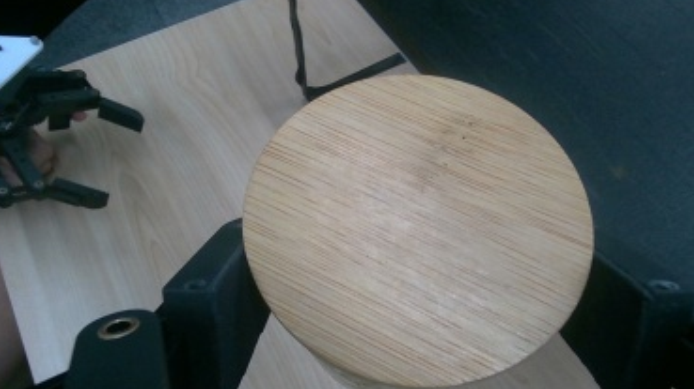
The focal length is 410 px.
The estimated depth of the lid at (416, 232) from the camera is 7.7 centimetres.
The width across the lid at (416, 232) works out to 6.5 centimetres.
